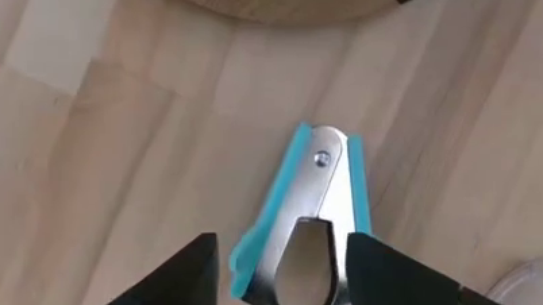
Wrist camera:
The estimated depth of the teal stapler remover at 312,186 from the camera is 129 millimeters.
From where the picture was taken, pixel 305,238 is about 137 millimeters away.
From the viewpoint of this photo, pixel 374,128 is 143 millimeters away.
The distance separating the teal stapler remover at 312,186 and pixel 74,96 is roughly 77 millimeters.
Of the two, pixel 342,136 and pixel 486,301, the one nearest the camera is pixel 486,301.
